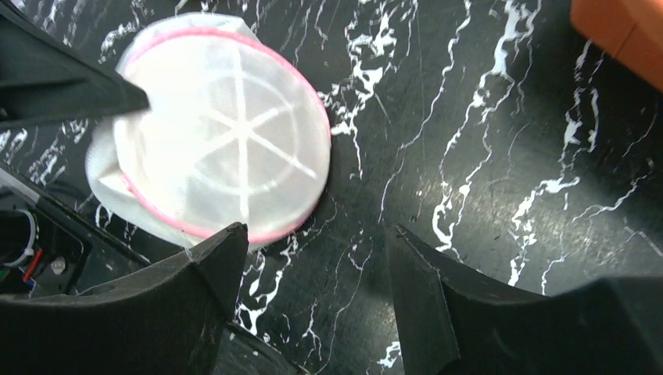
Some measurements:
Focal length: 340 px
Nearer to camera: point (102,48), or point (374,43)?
Pretty sure it's point (374,43).
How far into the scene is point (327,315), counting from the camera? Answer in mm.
Depth: 266 mm.
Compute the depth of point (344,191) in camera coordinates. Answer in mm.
I'd say 279 mm.
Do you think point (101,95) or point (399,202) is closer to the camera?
Point (101,95), it seems.
